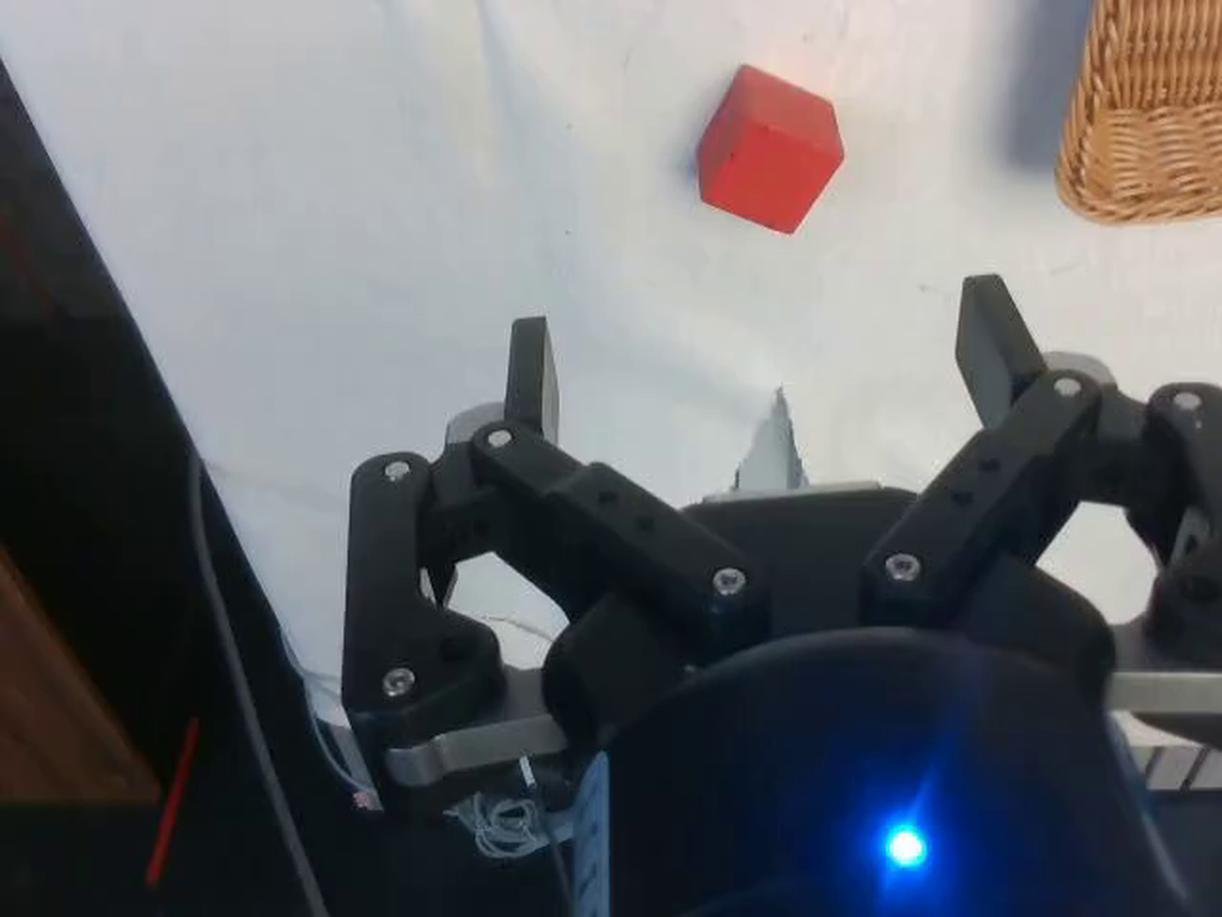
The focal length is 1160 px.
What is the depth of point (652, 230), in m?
0.622
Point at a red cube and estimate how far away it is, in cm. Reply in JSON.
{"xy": [768, 148], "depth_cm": 53.2}
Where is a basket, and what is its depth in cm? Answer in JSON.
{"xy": [1150, 107], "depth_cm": 55.7}
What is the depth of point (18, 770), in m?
1.204
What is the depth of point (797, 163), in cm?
53.8
